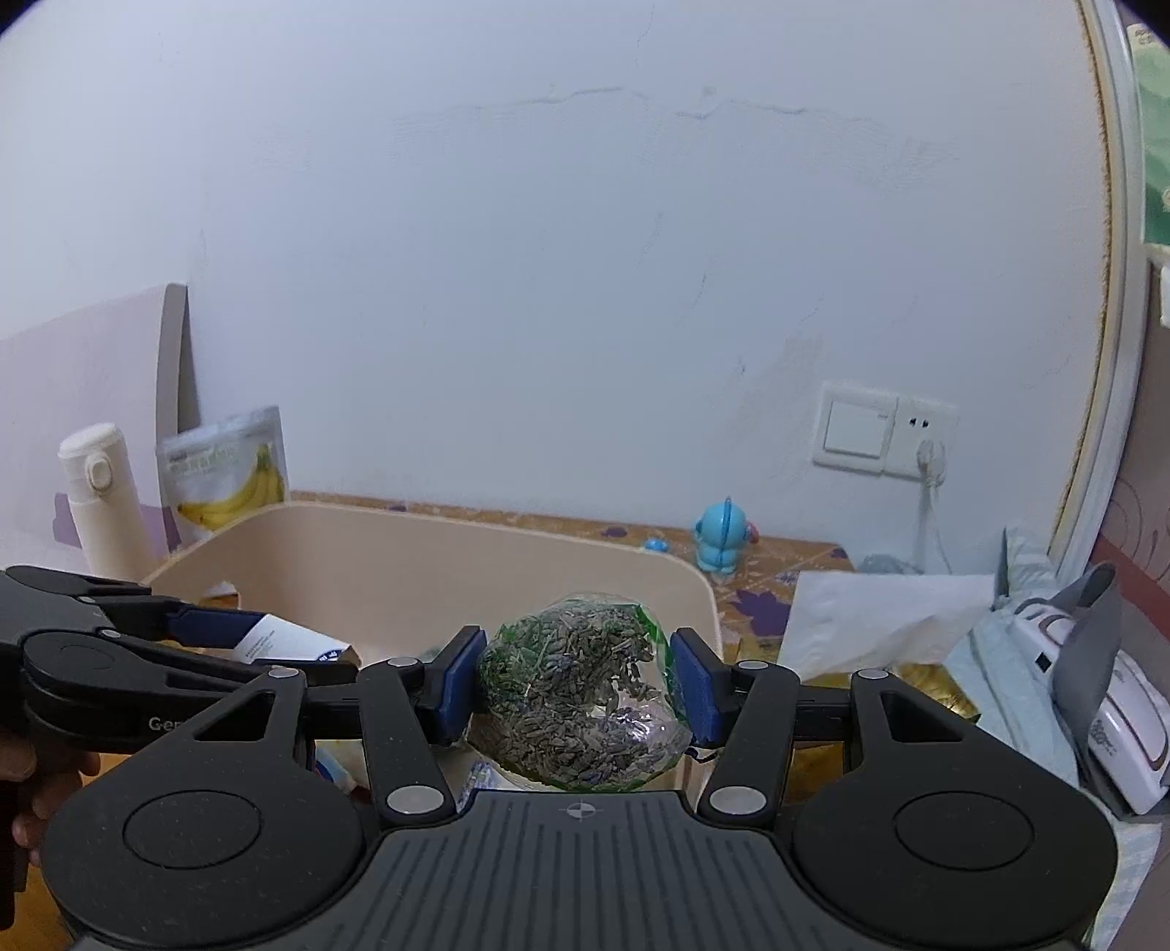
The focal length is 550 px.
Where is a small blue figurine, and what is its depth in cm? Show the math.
Location: (724, 540)
Edges: (694, 526), (744, 547)
Span in the image = sqrt((744 - 694)**2 + (547 - 526)**2) = 54 px
True span ~ 5.1 cm
Depth = focal length * true span / span in the image = 550 * 5.1 / 54 = 51.9 cm
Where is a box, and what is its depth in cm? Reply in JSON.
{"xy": [291, 641], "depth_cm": 21.2}
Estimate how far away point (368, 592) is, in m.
0.348
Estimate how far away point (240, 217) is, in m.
0.499
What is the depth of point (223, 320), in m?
0.558
